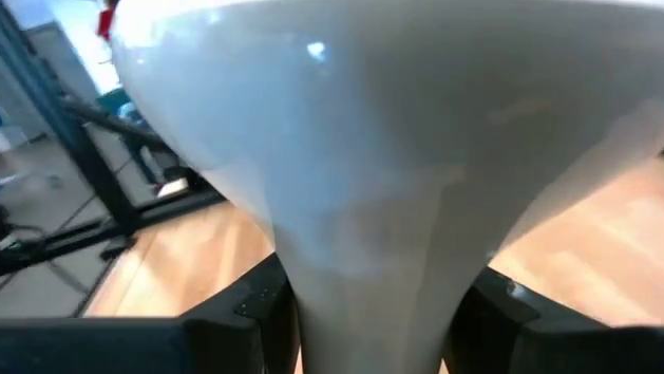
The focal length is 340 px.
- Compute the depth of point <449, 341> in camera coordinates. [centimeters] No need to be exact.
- roughly 8 centimetres
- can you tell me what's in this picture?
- a big, smooth, whitish-grey object that flares out towards the top is between two dark gripper fingers, with a light wooden surface and a dark metal frame behind it.
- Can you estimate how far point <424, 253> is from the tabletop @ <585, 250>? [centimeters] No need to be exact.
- roughly 30 centimetres
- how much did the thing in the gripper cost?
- i can't tell its price from a photo.
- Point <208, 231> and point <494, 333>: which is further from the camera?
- point <208, 231>
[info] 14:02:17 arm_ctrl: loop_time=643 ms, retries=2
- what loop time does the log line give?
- 643 ms
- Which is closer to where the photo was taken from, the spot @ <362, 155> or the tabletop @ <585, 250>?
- the spot @ <362, 155>
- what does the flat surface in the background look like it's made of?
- it looks like light-coloured wood.
